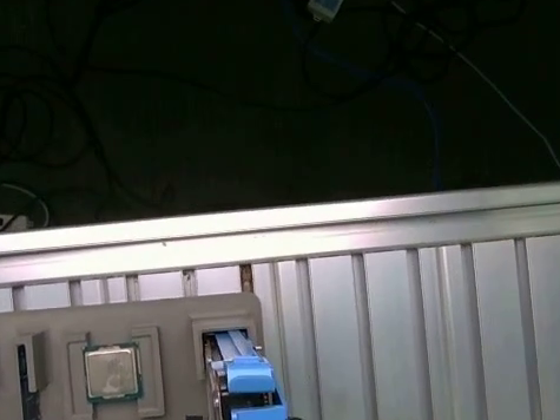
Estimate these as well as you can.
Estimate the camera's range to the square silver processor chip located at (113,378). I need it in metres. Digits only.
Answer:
0.305
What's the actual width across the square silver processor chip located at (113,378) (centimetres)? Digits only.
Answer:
3.4
